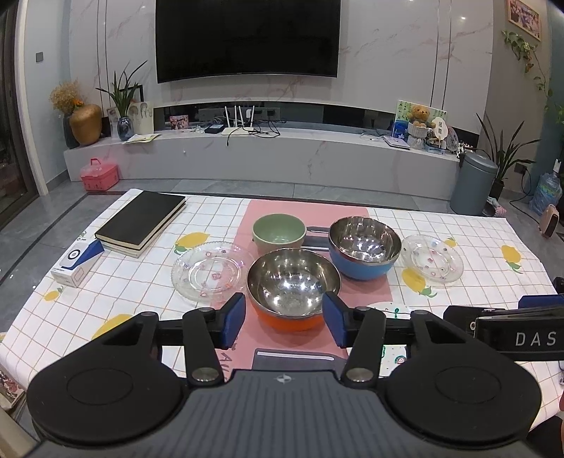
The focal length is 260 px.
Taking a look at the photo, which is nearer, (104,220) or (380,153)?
(104,220)

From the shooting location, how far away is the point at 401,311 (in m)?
0.380

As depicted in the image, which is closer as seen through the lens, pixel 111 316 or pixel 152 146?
pixel 111 316

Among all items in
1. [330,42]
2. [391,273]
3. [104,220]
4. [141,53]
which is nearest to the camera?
[391,273]

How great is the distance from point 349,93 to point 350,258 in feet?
5.162

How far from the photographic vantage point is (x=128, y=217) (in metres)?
0.553

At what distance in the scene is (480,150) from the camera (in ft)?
4.942

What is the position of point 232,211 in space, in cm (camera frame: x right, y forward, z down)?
(-12.2, 62.9, -5.8)

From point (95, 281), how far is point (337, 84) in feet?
5.683

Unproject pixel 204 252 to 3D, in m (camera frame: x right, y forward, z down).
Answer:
(-0.153, 0.497, 0.032)

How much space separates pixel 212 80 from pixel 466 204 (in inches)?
76.23

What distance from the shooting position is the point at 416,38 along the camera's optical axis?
1.229 meters

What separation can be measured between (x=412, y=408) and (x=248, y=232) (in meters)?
0.529

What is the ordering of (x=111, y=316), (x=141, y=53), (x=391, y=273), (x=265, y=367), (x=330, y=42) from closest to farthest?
1. (x=265, y=367)
2. (x=111, y=316)
3. (x=391, y=273)
4. (x=330, y=42)
5. (x=141, y=53)

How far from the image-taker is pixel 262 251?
18.86 inches

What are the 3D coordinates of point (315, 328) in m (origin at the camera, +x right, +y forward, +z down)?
(0.048, 0.370, 0.138)

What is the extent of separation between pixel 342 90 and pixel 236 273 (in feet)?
5.236

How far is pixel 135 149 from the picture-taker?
1.649 m

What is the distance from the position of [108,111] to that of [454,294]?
8.202 ft

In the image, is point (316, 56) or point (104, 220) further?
point (316, 56)

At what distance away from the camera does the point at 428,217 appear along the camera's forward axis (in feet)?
2.109

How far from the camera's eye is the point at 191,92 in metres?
1.637

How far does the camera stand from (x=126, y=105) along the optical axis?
1586mm
